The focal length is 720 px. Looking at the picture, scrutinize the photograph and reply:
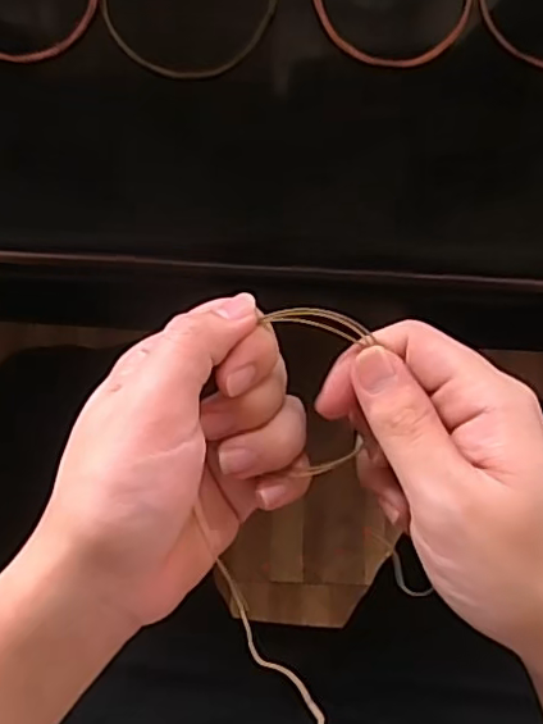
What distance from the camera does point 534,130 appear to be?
1179 millimetres

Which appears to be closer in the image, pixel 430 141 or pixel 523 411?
pixel 523 411

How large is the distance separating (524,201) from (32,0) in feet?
2.85

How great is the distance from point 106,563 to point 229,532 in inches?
2.48

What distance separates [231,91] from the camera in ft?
4.40

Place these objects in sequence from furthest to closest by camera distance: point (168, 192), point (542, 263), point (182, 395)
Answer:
point (168, 192)
point (542, 263)
point (182, 395)

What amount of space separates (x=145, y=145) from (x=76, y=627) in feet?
4.22

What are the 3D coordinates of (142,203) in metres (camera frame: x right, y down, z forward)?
(-0.260, -0.321, 1.442)

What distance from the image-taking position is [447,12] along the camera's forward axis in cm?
148.4

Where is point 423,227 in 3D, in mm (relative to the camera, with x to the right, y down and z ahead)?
(291, -259, 1387)

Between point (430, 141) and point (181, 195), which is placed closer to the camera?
point (430, 141)

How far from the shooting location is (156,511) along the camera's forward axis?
219 millimetres

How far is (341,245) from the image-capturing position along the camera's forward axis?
1.46 m

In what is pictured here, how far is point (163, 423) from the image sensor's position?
0.722 ft

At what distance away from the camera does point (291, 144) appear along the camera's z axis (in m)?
1.38

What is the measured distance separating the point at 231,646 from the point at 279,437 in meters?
0.23

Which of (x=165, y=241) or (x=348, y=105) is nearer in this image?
(x=348, y=105)

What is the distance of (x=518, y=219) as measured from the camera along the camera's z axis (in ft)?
4.14

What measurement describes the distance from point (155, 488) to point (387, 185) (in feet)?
4.12

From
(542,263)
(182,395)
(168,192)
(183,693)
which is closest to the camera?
(182,395)

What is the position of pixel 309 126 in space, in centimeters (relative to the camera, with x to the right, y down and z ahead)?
(7.1, -44.6, 135.7)

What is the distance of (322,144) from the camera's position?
137.1 cm

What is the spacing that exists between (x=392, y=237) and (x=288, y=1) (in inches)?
18.53
